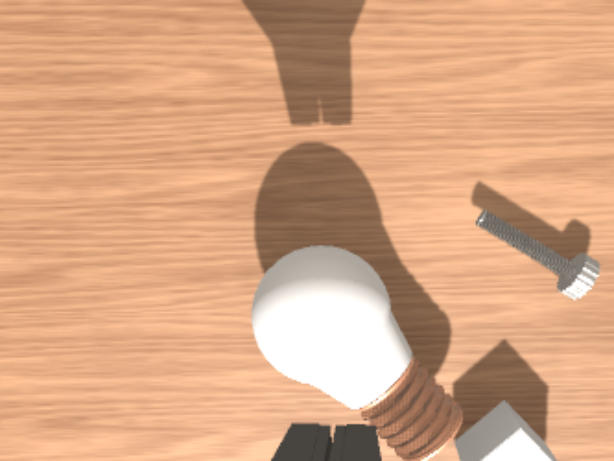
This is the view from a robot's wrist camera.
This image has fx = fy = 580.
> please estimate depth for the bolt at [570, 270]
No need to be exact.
From the viewpoint of this photo, the bolt at [570, 270] is 18 cm away.
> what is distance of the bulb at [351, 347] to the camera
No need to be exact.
Looking through the camera, the bulb at [351, 347] is about 16 cm away.
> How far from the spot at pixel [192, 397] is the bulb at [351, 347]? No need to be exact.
Straight-line distance, the bulb at [351, 347] to the spot at pixel [192, 397]: 8 cm.
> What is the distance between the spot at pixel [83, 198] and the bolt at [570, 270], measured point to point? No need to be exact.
The direct distance between the spot at pixel [83, 198] and the bolt at [570, 270] works out to 16 cm.
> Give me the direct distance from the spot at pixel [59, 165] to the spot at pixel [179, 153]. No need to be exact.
The spot at pixel [179, 153] lies at a distance from the spot at pixel [59, 165] of about 4 cm.
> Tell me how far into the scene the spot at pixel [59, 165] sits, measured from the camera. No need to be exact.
The camera depth at the spot at pixel [59, 165] is 20 cm.
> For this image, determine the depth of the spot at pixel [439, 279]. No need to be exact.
From where the picture was taken, the spot at pixel [439, 279] is about 19 cm away.
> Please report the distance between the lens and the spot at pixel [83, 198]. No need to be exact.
The spot at pixel [83, 198] has a depth from the camera of 20 cm.
